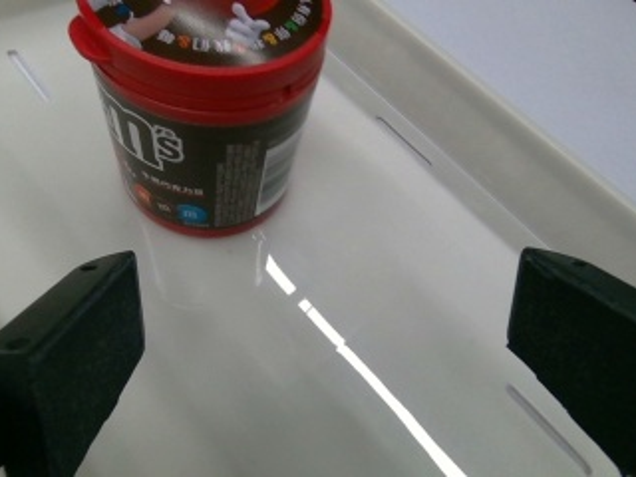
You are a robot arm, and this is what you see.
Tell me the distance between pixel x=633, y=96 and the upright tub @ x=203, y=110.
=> 28.9 centimeters.
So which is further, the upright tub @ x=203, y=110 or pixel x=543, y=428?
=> Pixel x=543, y=428.
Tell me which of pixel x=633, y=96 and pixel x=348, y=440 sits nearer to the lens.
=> Pixel x=348, y=440.
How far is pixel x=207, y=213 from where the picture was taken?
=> 14.1 centimeters.
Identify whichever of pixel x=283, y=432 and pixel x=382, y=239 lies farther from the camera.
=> Pixel x=382, y=239.
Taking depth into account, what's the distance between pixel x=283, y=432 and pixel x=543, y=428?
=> 9.3 centimeters.
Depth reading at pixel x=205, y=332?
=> 14.2 centimeters.
